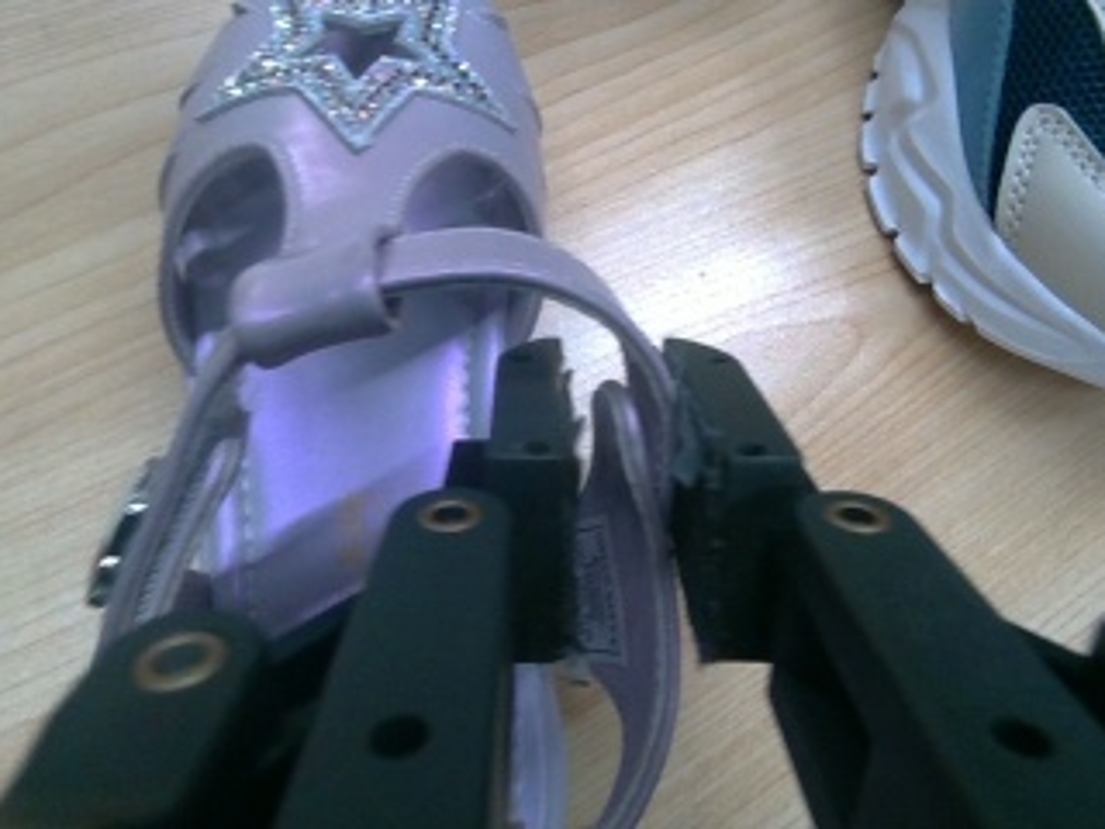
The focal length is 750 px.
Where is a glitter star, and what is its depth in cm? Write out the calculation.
Location: (357, 53)
Endpoints: (229, 75), (478, 75)
Apparent size = 478 − 229 = 249 px
True size ≈ 3.2 cm
Depth = focal length × true size / apparent size = 750 × 3.2 / 249 = 9.6 cm
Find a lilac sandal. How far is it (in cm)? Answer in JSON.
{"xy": [360, 267], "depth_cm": 7.2}
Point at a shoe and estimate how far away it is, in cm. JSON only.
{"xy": [1079, 129], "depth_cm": 14.2}
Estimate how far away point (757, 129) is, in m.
0.19
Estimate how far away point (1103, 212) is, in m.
0.14
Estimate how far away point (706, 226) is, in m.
0.17
